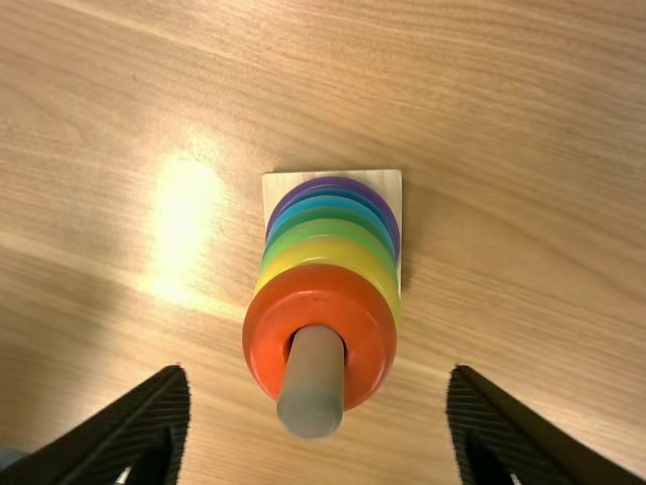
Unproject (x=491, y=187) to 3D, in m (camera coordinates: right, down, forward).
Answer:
(0.110, -0.036, 0.246)

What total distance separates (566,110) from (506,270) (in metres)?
0.104

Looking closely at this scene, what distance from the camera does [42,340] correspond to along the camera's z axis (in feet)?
0.966

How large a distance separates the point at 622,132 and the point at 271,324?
0.246 m

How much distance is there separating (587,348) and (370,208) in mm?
196

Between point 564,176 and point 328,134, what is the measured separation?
5.88 inches

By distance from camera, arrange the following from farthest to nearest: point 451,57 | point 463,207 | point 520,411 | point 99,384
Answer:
point 99,384
point 463,207
point 451,57
point 520,411

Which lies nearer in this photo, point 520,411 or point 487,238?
point 520,411

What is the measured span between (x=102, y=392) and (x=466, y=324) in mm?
279

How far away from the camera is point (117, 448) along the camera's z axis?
0.064 m

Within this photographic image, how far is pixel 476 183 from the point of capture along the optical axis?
0.808ft

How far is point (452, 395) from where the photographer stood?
0.299ft

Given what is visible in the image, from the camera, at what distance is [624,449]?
0.285 metres

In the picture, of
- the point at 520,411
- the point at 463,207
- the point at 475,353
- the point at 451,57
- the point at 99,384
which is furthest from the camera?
the point at 99,384

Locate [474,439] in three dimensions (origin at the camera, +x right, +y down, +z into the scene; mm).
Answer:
(32, 40, 79)

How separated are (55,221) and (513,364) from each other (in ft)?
1.104

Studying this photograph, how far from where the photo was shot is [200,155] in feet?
0.831

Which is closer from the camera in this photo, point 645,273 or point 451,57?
point 451,57

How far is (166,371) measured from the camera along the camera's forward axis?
0.287ft

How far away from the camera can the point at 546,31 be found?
223 mm

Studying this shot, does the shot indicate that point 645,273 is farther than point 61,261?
No

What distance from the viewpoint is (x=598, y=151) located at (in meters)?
0.237

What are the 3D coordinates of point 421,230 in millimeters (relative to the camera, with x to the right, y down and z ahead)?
(68, -9, 256)
